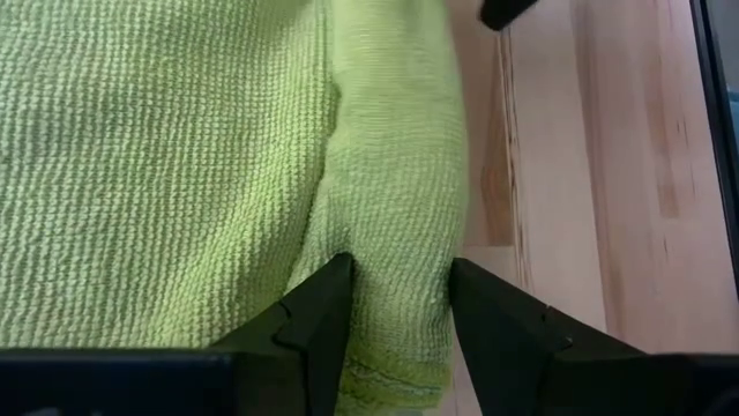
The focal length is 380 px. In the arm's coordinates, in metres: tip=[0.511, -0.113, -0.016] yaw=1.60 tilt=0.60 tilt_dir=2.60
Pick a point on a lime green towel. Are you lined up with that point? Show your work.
Lime green towel: at (174, 163)
Spot straight below the gripper: (406, 276)
Error right in the image: about -0.065 m
Error up in the image: about 0.032 m
Image right, in the arm's axes = (cos(yaw), sin(yaw)) = (cos(1.60), sin(1.60)) = (-0.029, 1.000)
Image up, in the arm's axes = (-sin(yaw), cos(yaw)) = (-1.000, -0.029)
Move = error right * image right + error up * image up = -0.065 * (-0.029, 1.000) + 0.032 * (-1.000, -0.029) = (-0.030, -0.066) m
New position = tip + move = (0.511, -0.113) + (-0.030, -0.066) = (0.481, -0.179) m
Length of the move = sqrt((-0.030)^2 + (-0.066)^2) = 0.072 m
Lined up (within 0.02 m)? 0.072 >= 0.02, so no
